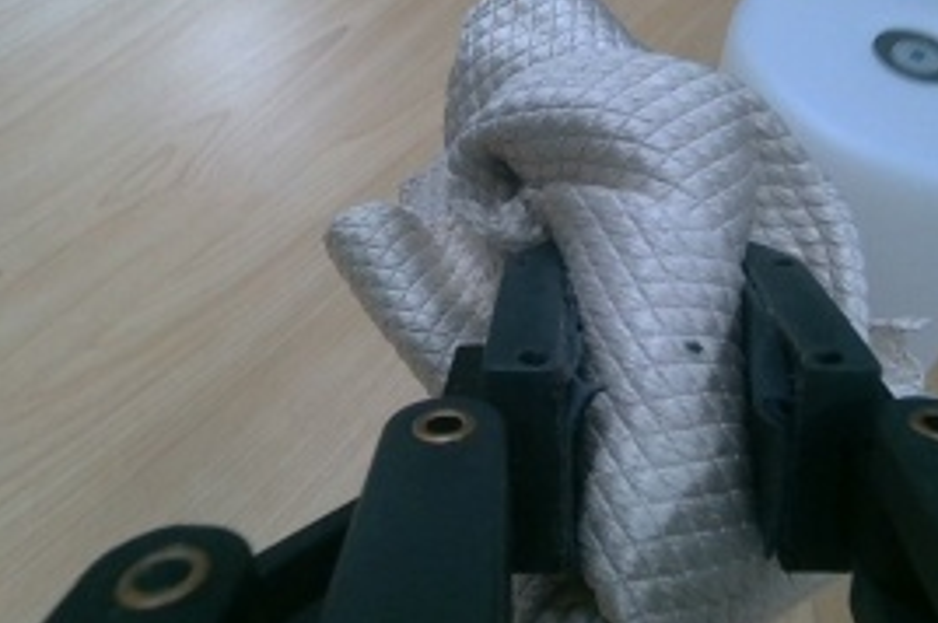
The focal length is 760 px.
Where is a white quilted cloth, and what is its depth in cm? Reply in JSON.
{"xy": [617, 155], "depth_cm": 9.3}
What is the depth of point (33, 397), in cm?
22.9
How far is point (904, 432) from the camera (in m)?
0.068
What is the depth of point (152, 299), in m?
0.253
